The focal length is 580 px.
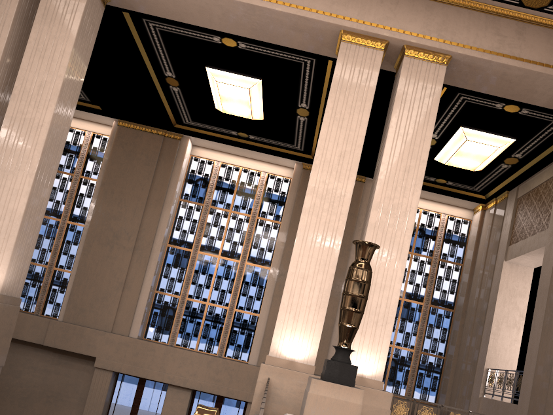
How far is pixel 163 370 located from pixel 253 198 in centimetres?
536

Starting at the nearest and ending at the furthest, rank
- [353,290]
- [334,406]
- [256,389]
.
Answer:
[334,406] → [353,290] → [256,389]

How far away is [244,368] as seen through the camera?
14422mm

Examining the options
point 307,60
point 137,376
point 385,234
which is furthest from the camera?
point 137,376

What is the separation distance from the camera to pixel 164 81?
1357cm

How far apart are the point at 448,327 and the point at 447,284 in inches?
47.9

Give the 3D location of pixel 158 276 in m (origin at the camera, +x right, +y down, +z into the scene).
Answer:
(-3.26, 1.91, 15.97)

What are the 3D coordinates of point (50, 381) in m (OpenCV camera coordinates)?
(-5.96, 4.56, 14.95)

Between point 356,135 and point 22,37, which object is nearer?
point 356,135

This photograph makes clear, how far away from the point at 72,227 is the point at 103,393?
475 cm

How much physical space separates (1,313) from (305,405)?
493cm

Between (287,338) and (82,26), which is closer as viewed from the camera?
(287,338)

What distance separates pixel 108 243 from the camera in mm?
15542

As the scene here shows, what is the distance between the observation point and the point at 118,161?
52.9 feet

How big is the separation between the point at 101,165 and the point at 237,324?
19.5 ft

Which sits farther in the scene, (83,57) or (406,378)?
(406,378)

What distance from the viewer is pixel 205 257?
52.9 feet

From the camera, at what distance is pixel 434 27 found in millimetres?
9440

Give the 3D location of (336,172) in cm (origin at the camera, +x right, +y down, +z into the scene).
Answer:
(93, -53, 904)

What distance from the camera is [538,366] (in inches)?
401

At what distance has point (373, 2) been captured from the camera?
376 inches

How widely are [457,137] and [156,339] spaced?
30.5 feet

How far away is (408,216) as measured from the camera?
8.87m
